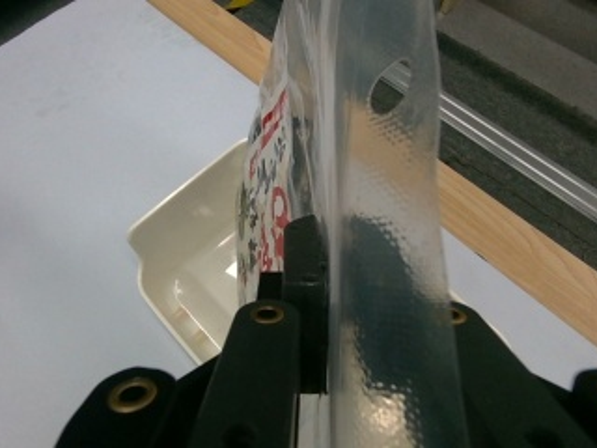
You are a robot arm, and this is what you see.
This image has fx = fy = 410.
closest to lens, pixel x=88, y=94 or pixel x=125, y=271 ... Pixel x=125, y=271
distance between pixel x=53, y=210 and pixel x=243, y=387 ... 0.39 m
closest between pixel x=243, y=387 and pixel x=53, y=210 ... Pixel x=243, y=387
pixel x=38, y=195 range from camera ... 0.38 m
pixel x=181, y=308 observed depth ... 0.33 m
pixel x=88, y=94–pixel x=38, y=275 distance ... 0.20 m
